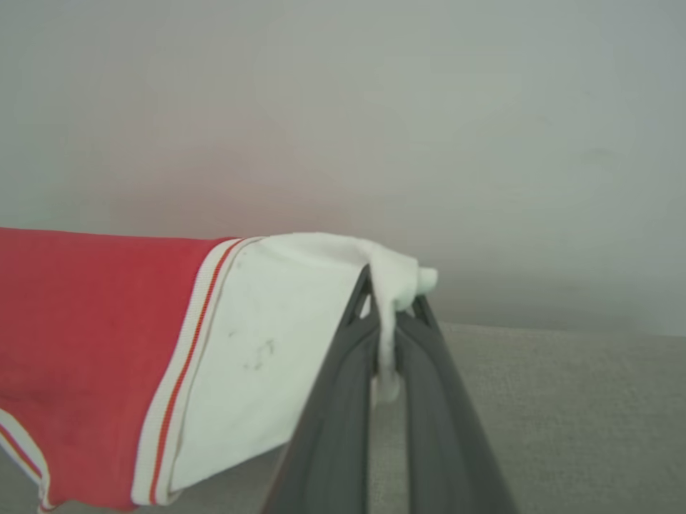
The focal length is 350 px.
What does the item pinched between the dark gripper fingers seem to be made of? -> It seems to be made of soft woven fabric.
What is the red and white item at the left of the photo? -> It is a piece of cloth with striped trim.
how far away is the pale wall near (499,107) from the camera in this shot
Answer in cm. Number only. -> 27.7
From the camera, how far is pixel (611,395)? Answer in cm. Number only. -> 20.4
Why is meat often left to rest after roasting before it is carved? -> Resting helps the meat hold on to its juices when it is cut.
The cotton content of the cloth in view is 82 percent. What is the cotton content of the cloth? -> 82 percent
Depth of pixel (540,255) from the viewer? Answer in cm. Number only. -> 38.2
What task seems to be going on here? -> Gripping and handling a cloth
